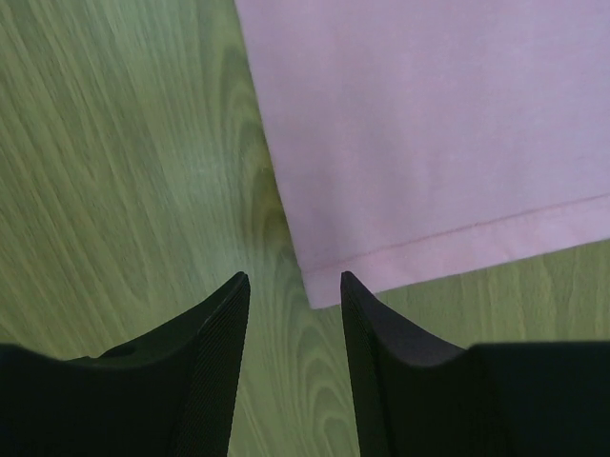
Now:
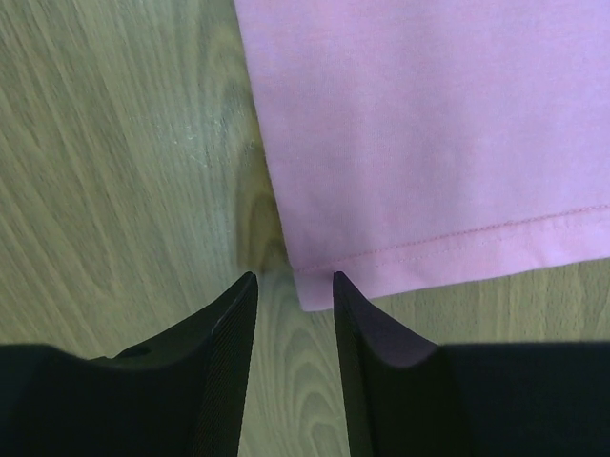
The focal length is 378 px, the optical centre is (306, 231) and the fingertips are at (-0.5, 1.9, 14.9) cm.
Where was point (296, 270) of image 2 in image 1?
[305, 272]
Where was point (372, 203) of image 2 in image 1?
[363, 212]
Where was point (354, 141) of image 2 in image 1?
[344, 163]
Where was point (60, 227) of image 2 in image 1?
[107, 245]
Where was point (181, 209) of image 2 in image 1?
[207, 226]
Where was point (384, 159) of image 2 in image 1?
[369, 176]
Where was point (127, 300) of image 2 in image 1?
[160, 308]
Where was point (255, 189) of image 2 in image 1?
[268, 206]
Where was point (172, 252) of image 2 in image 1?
[199, 263]
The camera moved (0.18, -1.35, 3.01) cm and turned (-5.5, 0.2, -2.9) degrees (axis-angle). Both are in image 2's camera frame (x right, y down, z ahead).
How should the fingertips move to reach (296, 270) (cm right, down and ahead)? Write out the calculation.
Match in image 1: (305, 272)
Lens distortion: small
Corrected for the turn = (305, 272) rotated by (5.5, -0.2, 2.9) degrees = (303, 235)
Shift in y = 235 - 270 = -35 px
Pixels from centre = 235 - 231 = 4 px
Depth = (focal length · move down - pixels from centre · move ahead) / shift = (378 · (-1.35) - 4 · 3.01) / (-35) = (-510.3 - 12.04) / (-35) = -522.34 / (-35) = 14.9 cm
Right of the camera = (x - centre x) · depth / focal length = (296 - 306) · 14.9 / 378 = -0.4 cm
Down from the camera = (y - centre y) · depth / focal length = (270 - 231) · 14.9 / 378 = 1.5 cm
From the fingertips = (right, down, depth) - fingertips = (-0.4, 1.5, 14.9) - (-0.5, 1.9, 14.9) = (0.1, -0.4, 0.0) cm
Between the fingers? yes
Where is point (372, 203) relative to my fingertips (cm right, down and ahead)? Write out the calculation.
Match in image 1: (363, 212)
Lens distortion: small
Corrected for the turn = (363, 212) rotated by (5.5, -0.2, 2.9) degrees = (364, 178)
Shift in y = 178 - 203 = -25 px
Pixels from centre = 178 - 231 = -53 px
Depth = (focal length · move down - pixels from centre · move ahead) / shift = (378 · (-1.35) - (-53) · 3.01) / (-25) = (-510.3 - (-159.53)) / (-25) = -350.77 / (-25) = 14.0 cm
Right of the camera = (x - centre x) · depth / focal length = (372 - 306) · 14.0 / 378 = 2.4 cm
Down from the camera = (y - centre y) · depth / focal length = (203 - 231) · 14.0 / 378 = -1.0 cm
From the fingertips = (right, down, depth) - fingertips = (2.4, -1.0, 14.0) - (-0.5, 1.9, 14.9) = (2.9, -2.9, -0.9) cm
Between the fingers? no
